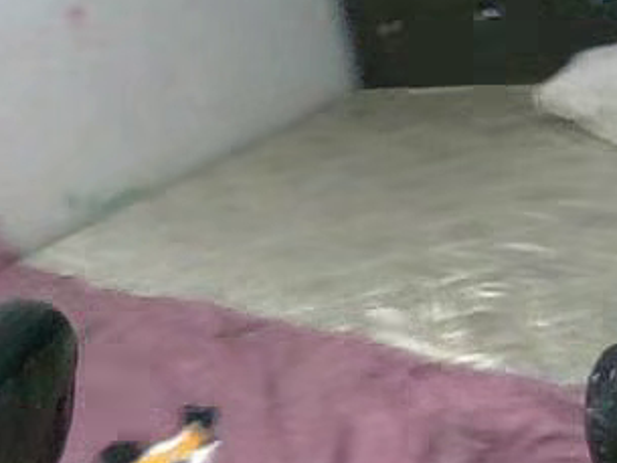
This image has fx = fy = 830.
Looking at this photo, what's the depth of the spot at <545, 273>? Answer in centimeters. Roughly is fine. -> 99 centimeters.
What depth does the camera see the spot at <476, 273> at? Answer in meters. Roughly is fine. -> 1.04 meters.
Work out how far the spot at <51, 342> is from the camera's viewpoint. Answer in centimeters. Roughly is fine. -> 9 centimeters.
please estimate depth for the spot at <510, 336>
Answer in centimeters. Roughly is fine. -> 88 centimeters.
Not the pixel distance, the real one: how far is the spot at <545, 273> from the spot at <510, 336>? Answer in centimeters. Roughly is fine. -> 14 centimeters.
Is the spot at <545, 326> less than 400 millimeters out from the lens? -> No.
